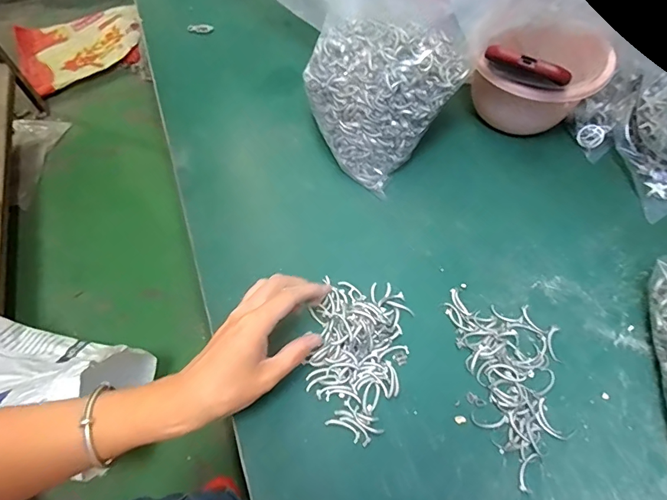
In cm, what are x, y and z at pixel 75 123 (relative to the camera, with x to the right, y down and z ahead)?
(-91.8, -45.1, 155.0)

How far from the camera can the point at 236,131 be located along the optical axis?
0.523 metres

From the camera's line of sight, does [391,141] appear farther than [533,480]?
Yes

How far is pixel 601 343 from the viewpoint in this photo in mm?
396

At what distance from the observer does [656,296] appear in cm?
40.6

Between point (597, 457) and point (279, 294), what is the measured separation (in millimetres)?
285

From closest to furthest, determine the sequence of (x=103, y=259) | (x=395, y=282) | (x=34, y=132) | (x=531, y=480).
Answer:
(x=531, y=480), (x=395, y=282), (x=103, y=259), (x=34, y=132)

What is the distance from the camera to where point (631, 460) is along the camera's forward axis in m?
0.347

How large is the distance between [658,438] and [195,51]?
2.178 feet

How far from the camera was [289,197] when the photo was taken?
0.485 m

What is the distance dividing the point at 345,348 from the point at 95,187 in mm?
1314

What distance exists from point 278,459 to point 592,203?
1.355 ft

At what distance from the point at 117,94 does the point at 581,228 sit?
168.0cm

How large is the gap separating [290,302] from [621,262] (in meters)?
0.338

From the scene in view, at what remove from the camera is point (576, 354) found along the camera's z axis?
0.389 metres

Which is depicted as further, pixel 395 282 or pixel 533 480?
pixel 395 282

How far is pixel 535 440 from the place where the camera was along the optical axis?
1.149 ft

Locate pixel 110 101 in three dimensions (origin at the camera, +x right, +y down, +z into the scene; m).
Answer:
(-0.829, -0.551, 1.614)

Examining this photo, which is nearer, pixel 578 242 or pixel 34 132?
pixel 578 242

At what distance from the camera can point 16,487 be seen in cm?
30.6

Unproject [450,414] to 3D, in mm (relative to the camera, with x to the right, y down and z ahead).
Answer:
(98, 137, 362)

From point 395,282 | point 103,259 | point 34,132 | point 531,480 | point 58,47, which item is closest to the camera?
point 531,480

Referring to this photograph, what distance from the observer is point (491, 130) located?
523mm
